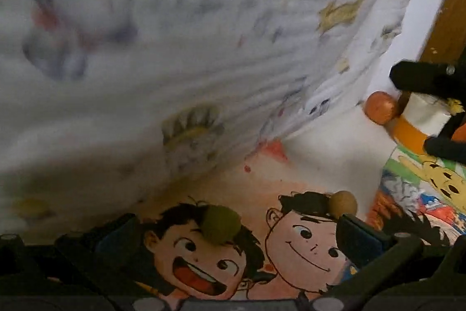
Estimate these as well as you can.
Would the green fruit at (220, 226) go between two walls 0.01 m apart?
No

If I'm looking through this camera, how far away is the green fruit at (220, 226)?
197 mm from the camera.

